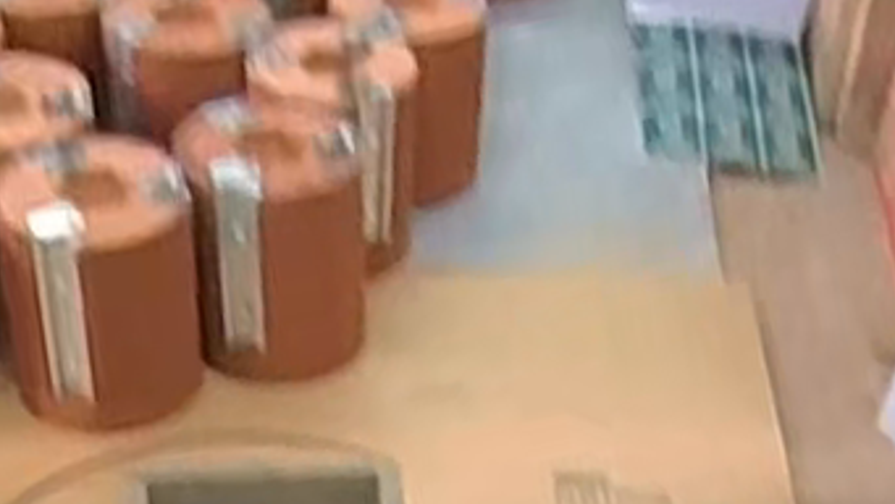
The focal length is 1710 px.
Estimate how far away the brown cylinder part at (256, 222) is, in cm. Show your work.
Endpoints: (245, 96), (292, 381)
True span ≈ 12.7 cm
Span in pixels = √((292 - 245)² + (381 - 96)²) = 289 px
Distance from the camera = focal length · true span / span in pixels = 1710 · 12.7 / 289 = 75.1 cm
